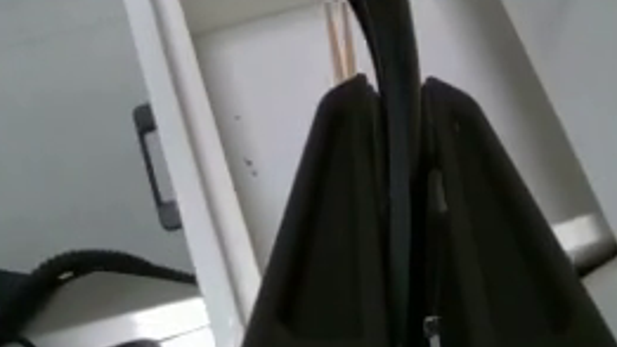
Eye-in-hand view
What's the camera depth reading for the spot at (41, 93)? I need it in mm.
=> 1055 millimetres
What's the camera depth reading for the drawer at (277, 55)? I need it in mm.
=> 684 millimetres
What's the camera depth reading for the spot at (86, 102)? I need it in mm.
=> 1045 millimetres
